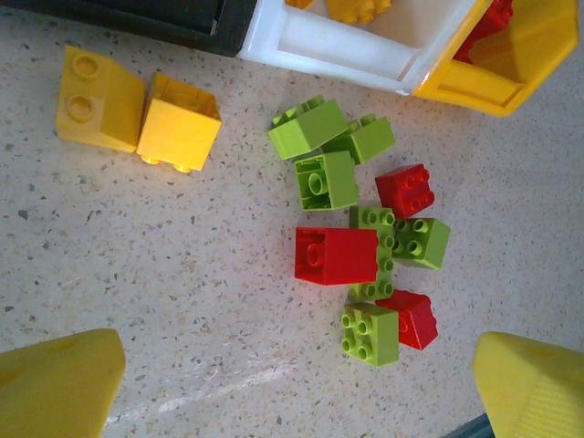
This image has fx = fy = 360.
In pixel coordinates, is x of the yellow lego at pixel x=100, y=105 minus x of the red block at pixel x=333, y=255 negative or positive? Negative.
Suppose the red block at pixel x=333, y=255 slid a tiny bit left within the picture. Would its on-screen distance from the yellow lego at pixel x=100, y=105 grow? No.
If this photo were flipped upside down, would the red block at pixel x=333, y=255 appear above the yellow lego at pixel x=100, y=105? Yes.
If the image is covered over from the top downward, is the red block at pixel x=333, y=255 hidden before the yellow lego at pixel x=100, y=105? No.
